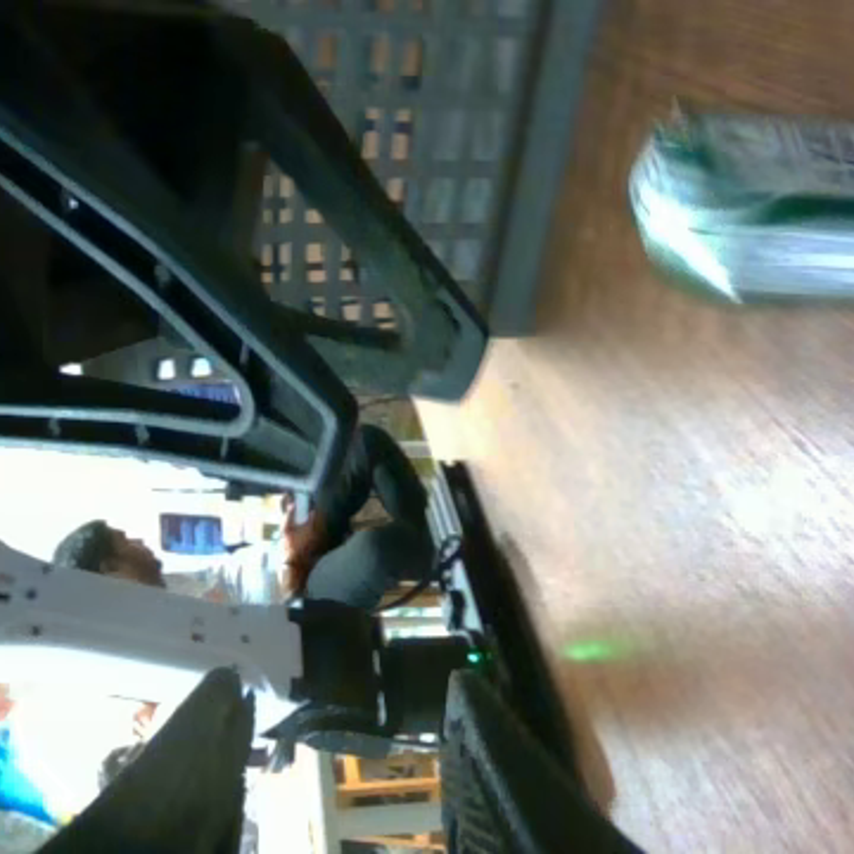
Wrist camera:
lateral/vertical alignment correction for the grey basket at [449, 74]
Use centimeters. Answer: right by 5 cm and up by 7 cm
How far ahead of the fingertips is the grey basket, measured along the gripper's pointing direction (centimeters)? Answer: ~37 cm
